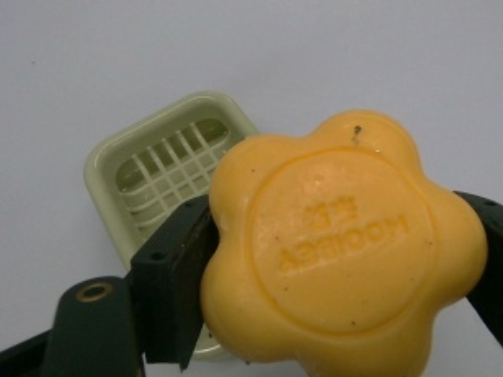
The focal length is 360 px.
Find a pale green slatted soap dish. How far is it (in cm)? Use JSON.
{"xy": [151, 165], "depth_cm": 18.9}
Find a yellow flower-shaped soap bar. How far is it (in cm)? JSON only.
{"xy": [351, 252], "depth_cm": 6.4}
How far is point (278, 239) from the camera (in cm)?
6.5
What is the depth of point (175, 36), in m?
0.246
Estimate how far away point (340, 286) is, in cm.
6.3
